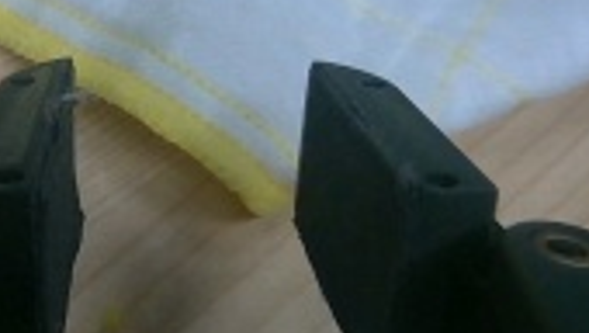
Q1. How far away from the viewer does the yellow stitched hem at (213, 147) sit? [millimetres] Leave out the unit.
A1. 128

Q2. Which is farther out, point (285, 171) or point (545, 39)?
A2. point (545, 39)

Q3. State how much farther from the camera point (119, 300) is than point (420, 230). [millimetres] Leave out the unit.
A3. 47

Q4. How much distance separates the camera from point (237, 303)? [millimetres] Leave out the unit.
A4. 131

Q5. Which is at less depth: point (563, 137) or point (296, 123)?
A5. point (296, 123)

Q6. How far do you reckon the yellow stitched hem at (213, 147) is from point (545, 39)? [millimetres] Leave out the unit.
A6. 71

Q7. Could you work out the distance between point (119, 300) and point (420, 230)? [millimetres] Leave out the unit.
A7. 65

